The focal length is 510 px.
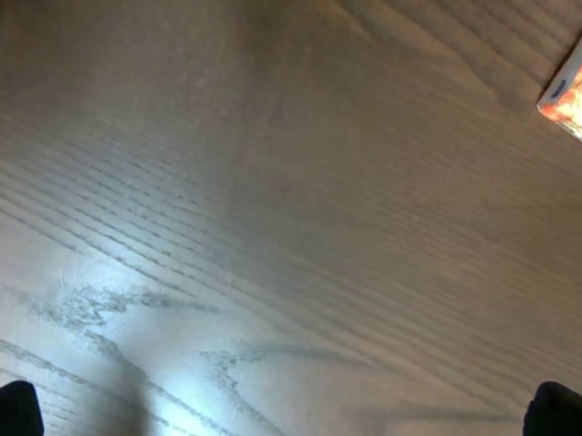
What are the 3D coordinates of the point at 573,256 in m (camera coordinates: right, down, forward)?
(0.184, 0.025, 0.334)

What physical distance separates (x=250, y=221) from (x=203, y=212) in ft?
0.091

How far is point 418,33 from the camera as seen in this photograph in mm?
291

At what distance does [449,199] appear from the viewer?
0.314m

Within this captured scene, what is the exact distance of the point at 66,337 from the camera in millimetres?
298

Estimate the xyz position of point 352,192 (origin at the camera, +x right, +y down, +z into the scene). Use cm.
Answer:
(3.6, -1.5, 30.5)

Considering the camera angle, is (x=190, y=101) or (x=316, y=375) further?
(x=316, y=375)

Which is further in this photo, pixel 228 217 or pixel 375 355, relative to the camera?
pixel 375 355

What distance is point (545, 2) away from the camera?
0.976 feet

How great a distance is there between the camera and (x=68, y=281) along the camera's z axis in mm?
292

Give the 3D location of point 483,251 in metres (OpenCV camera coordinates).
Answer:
(0.122, 0.021, 0.324)

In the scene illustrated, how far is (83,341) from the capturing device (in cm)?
30.0

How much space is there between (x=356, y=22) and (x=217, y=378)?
0.227 metres

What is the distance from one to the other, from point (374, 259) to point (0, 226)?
0.218 meters

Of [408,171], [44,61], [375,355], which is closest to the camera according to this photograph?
[44,61]

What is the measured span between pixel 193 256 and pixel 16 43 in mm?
147

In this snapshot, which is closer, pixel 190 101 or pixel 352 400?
pixel 190 101

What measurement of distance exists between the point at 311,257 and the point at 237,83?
0.362ft

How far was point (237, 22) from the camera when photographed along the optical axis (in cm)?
27.7

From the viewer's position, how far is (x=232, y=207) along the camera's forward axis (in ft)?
0.974

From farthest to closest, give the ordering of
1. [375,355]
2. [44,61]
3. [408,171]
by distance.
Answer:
[375,355], [408,171], [44,61]

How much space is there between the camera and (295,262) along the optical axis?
30.9cm

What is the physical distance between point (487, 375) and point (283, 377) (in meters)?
0.139
